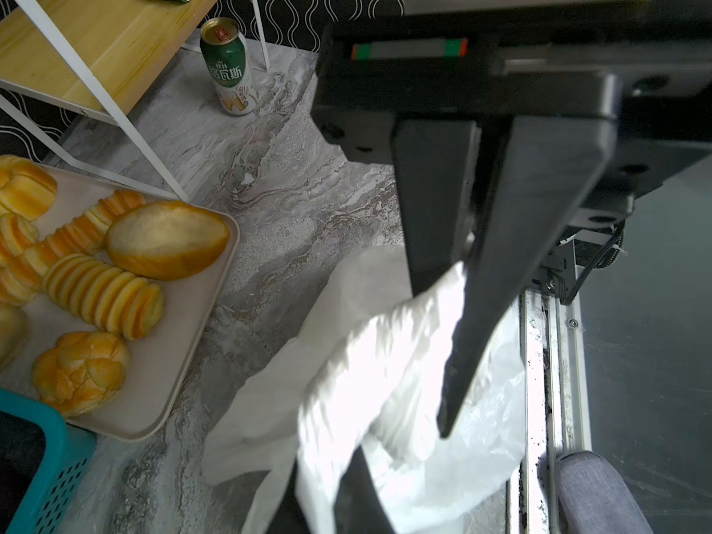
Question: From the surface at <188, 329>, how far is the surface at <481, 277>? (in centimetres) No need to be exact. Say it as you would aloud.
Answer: Thirty-eight centimetres.

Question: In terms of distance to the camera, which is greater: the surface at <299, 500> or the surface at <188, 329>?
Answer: The surface at <188, 329>.

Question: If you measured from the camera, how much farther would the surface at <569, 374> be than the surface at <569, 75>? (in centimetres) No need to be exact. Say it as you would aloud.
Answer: Thirty-two centimetres.

